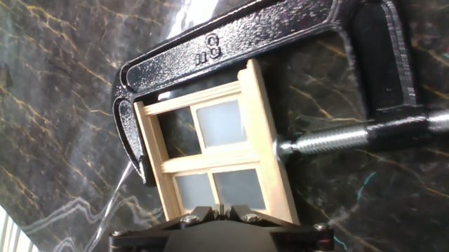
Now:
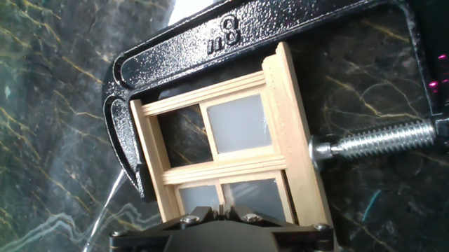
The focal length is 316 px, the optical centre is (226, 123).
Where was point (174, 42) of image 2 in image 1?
[169, 54]
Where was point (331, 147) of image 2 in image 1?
[292, 145]
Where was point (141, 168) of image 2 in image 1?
[143, 159]
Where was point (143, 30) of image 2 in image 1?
[144, 42]
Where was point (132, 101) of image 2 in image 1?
[135, 103]
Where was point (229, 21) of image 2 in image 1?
[211, 39]
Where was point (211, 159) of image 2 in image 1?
[200, 152]
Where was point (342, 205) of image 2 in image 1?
[304, 191]
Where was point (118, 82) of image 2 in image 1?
[125, 86]
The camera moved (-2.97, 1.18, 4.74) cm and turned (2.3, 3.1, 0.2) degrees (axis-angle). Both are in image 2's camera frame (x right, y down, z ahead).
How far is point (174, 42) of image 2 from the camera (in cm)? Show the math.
Match in image 1: (169, 54)
Lens distortion: small
Corrected for the turn = (169, 54) rotated by (-2.3, -3.1, -0.2) degrees = (151, 67)
Parallax in y = 67 - 42 = 25 px
Pixels from centre = 67 - 123 = -56 px
Depth = (focal length * move down - pixels from centre * move ahead) / parallax = (316 * 1.18 - (-56) * 4.74) / 25 = (372.88 - (-265.44)) / 25 = 638.32 / 25 = 25.5 cm
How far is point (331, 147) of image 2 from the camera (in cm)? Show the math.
Match in image 1: (292, 145)
Lens distortion: small
Corrected for the turn = (292, 145) rotated by (-2.3, -3.1, -0.2) degrees = (275, 157)
Parallax in x = 275 - 331 = -56 px
Pixels from centre = 275 - 226 = 49 px
Depth = (focal length * move right - pixels from centre * move ahead) / parallax = (316 * (-2.97) - 49 * 4.74) / (-56) = (-938.52 - 232.26) / (-56) = -1170.78 / (-56) = 20.9 cm
